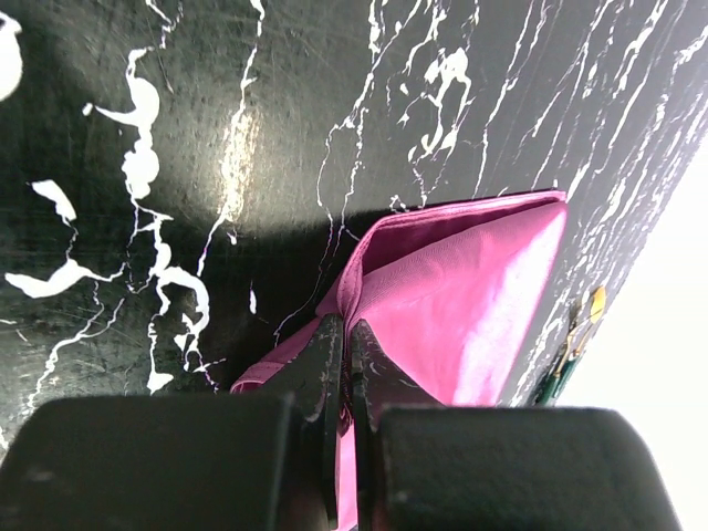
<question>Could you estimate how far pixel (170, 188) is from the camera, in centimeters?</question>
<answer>11.4</answer>
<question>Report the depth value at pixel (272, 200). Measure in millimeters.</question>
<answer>138</answer>
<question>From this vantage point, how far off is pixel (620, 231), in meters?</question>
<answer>0.472</answer>
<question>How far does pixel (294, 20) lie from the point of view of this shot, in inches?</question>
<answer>4.6</answer>
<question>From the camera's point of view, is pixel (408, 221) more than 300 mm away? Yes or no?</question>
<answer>no</answer>
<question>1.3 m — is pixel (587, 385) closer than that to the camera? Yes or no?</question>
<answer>yes</answer>
